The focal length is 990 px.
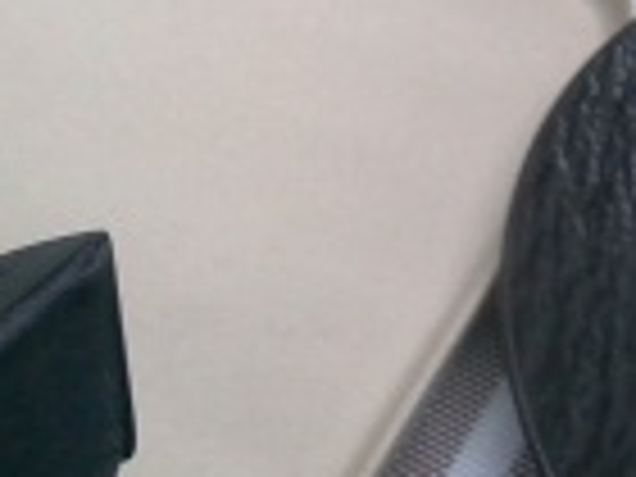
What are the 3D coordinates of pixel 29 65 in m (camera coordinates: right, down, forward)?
(-0.076, -0.048, 0.289)

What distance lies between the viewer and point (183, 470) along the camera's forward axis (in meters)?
0.220

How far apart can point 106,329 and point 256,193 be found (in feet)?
0.541

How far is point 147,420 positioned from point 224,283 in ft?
0.117

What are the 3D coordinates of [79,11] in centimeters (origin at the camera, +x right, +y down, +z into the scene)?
(-6.6, -6.5, 29.8)

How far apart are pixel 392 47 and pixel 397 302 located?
0.078 m

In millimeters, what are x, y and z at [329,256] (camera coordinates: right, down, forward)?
(4, 4, 242)

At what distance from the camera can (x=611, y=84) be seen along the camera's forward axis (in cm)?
22.8

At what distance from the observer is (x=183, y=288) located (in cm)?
24.4

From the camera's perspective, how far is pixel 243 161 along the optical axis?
0.857 feet

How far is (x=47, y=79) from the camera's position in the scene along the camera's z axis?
28.6 cm

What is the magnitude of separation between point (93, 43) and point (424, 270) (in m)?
0.120

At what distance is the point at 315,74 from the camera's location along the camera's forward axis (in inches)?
10.72

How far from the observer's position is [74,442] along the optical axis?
87mm

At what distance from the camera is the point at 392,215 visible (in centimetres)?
24.5

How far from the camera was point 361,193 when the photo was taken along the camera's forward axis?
24.9 cm

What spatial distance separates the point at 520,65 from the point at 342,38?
1.98 inches
